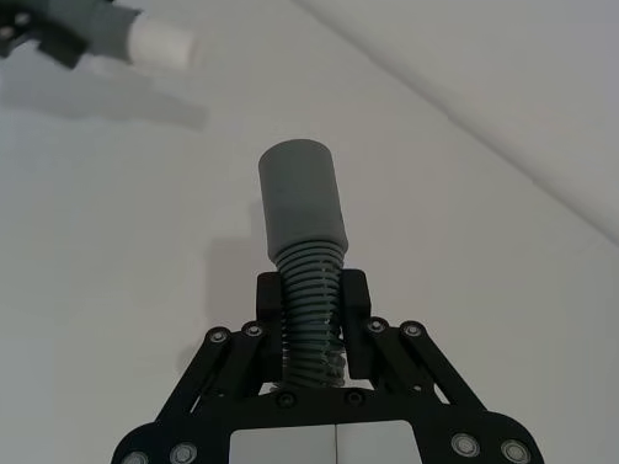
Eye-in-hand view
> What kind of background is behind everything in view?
A plain, pale surface
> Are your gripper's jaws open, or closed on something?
They are closed around something ribbed and grey.
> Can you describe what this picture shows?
A black gripper holds a grey ribbed tube with a smooth cylindrical end against a pale background, and a blurry grey and white cylindrical part shows at the top left.
> Which is further into the scene, the point at 127,133 or the point at 331,0?
Farther: the point at 331,0
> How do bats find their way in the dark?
Many bats use echolocation, making high-pitched calls and listening for the echoes.
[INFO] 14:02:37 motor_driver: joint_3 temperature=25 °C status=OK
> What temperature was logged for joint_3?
25 °C
> Compute the depth of the spot near 303,197 in camera coordinates.
Maybe 16.8cm.
